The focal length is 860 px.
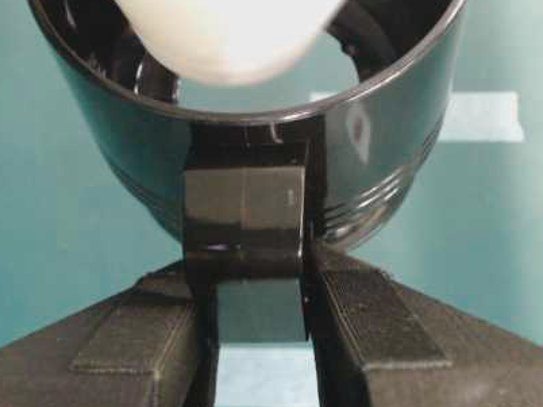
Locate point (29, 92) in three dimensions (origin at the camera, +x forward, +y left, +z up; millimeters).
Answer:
(297, 83, 38)

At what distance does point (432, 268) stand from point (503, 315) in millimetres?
25

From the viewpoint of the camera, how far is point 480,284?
260 millimetres

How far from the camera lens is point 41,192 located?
28.2 cm

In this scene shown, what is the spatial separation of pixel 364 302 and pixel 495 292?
0.158m

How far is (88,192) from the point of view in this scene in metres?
0.281

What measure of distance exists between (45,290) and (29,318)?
0.033 ft

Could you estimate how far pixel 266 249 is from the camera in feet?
0.389

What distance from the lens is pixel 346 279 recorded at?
4.86 inches

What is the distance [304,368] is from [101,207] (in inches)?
3.31

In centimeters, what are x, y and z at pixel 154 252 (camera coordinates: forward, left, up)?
(27.1, 3.7, -1.5)

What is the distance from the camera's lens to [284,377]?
0.253m

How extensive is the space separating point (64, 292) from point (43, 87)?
2.96 inches

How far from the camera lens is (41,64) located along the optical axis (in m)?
0.301

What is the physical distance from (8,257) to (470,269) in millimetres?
145

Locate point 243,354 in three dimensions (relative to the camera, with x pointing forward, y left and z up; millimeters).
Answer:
(257, 8, -45)

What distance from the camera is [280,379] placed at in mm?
253

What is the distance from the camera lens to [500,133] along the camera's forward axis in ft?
0.915
